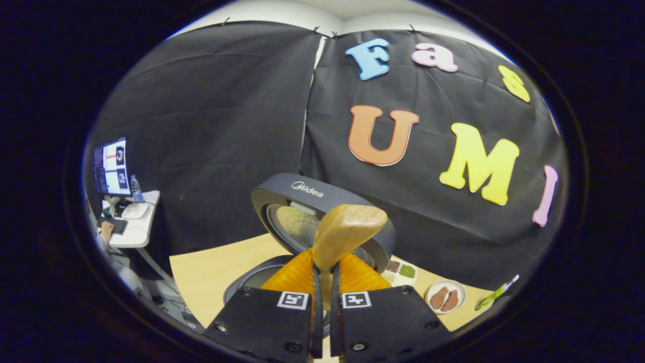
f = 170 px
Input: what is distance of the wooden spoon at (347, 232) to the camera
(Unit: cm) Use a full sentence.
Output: Along the camera's viewing axis, the wooden spoon at (347, 232) is 8.6 cm out.
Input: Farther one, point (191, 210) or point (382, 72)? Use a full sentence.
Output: Looking at point (191, 210) and point (382, 72), the one further back is point (191, 210).
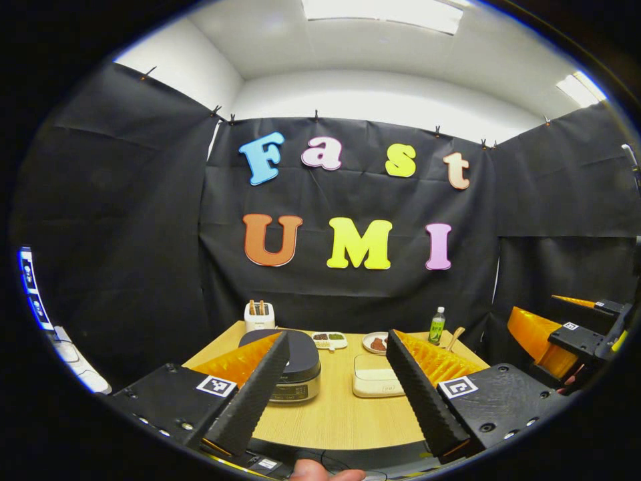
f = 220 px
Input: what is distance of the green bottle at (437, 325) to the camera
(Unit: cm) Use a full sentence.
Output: Along the camera's viewing axis, the green bottle at (437, 325) is 71.5 cm out.
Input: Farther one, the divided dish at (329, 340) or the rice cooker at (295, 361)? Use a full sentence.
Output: Looking at the divided dish at (329, 340) and the rice cooker at (295, 361), the one further back is the divided dish.
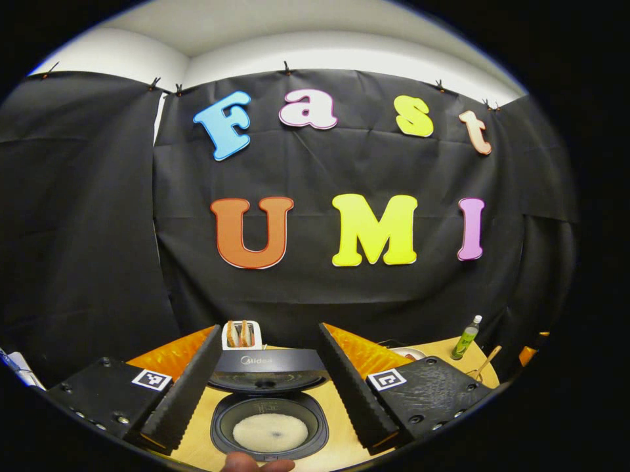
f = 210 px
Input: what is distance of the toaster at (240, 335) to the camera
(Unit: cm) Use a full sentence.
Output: Along the camera's viewing axis, the toaster at (240, 335) is 51.4 cm out.
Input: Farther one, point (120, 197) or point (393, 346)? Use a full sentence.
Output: Looking at point (120, 197) and point (393, 346), the one further back is point (393, 346).
